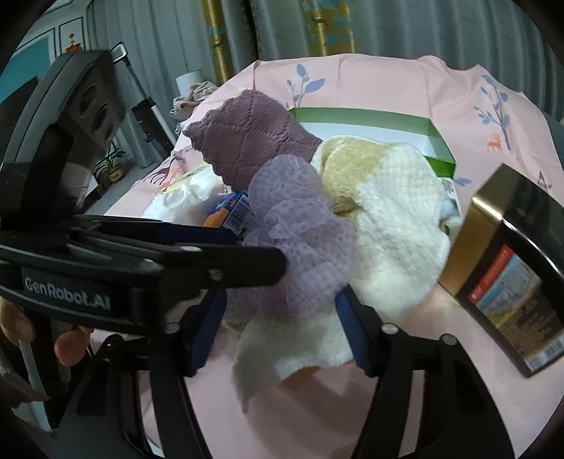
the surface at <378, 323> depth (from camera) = 8 centimeters
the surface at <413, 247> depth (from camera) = 10 centimeters
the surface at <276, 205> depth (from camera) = 11 centimeters
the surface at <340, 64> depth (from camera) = 45 centimeters
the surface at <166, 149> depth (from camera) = 120 centimeters
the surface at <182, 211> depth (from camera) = 20 centimeters
